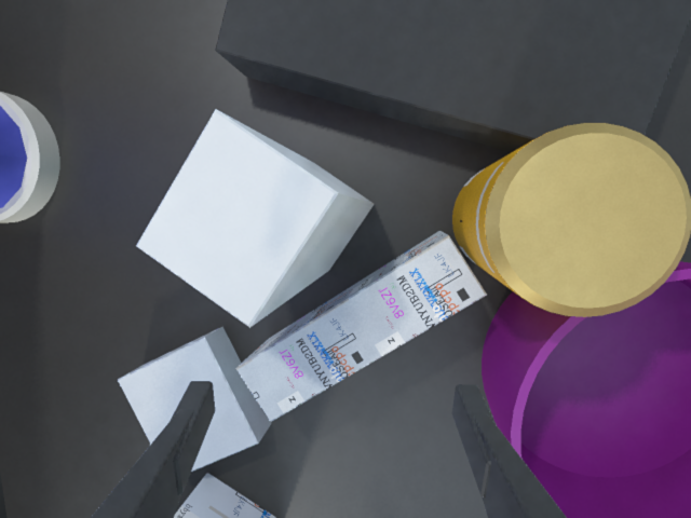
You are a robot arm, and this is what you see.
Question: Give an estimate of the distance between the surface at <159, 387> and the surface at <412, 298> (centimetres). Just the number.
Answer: 17.5

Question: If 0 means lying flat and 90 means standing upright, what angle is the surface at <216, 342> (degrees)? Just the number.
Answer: 90

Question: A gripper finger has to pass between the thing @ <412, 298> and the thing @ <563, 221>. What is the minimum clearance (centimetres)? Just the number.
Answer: 0.5

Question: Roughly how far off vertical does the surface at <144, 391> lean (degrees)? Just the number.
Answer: 90

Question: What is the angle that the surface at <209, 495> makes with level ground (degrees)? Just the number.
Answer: 90

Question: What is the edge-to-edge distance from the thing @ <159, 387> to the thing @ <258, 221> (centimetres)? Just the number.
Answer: 7.4

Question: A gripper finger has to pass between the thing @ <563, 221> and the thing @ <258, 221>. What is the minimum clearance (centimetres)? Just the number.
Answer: 4.8

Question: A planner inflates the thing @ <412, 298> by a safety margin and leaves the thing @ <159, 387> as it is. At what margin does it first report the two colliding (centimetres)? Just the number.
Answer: 2.6

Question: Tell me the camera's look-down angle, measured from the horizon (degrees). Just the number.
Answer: 80

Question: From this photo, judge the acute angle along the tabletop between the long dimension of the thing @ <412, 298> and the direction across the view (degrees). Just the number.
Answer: 33

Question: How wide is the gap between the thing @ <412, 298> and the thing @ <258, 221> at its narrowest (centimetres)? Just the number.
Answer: 1.6

